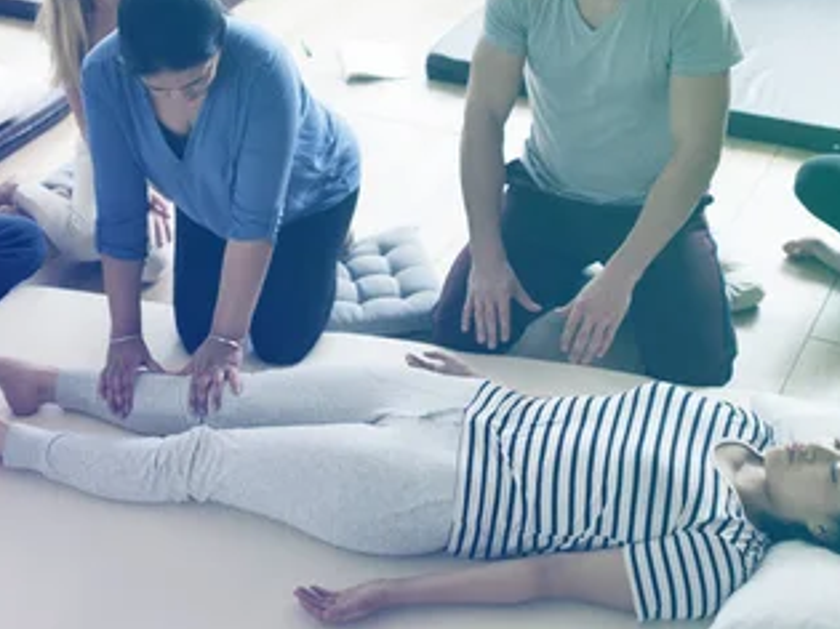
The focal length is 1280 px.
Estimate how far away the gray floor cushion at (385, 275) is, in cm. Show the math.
Opposite edges: (336, 282), (442, 282)
Physical size: about 22.1 cm
Size in the image = 442 - 336 = 106 px
Distance from the camera = focal length * physical size / size in the image = 1280 * 22.1 / 106 = 266.9 cm
